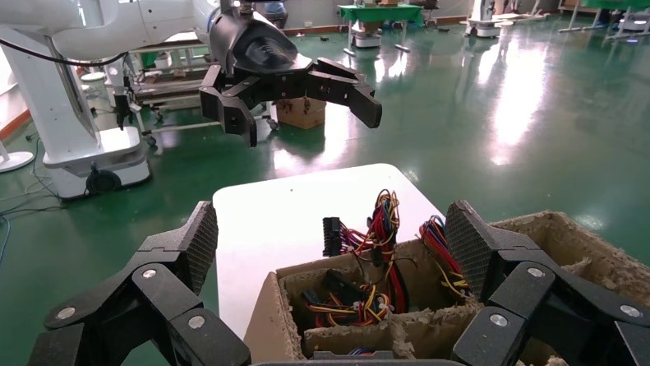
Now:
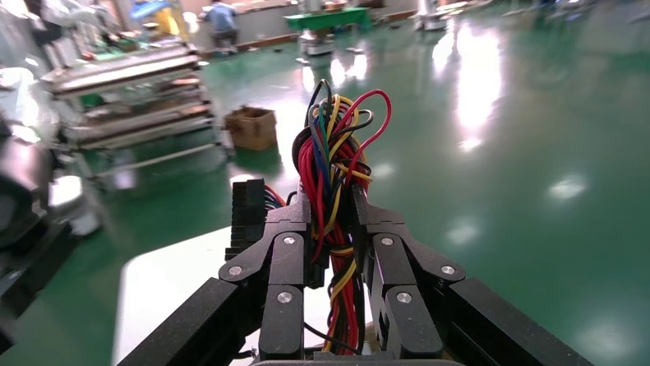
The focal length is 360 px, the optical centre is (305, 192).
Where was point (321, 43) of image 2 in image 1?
[369, 36]
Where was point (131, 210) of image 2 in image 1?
[178, 167]
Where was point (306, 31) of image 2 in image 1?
[357, 23]
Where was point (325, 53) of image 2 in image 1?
[371, 47]
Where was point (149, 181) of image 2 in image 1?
[197, 144]
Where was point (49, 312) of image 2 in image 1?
[102, 245]
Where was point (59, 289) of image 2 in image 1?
[111, 227]
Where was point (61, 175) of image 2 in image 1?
[126, 123]
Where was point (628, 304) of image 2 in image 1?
out of view
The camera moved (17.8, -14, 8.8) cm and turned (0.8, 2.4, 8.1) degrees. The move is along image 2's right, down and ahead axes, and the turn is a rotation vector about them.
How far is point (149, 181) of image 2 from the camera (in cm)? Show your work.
Match in image 1: (197, 144)
Lens distortion: small
With the camera's turn undone = (197, 144) rotated by (-0.8, -2.4, -8.1) degrees = (175, 165)
Shift in x = 175 - 149 = 26 px
Pixels from centre = 175 - 305 = -130 px
Depth = (focal length · move right - pixels from centre · move ahead) / shift = (360 · 17.8 - (-130) · 8.8) / 26 = (6408 - (-1144)) / 26 = 7552 / 26 = 290.5 cm
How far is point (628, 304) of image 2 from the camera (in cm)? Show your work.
Match in image 1: out of view, so can't triangulate
Depth ≈ 149.1 cm
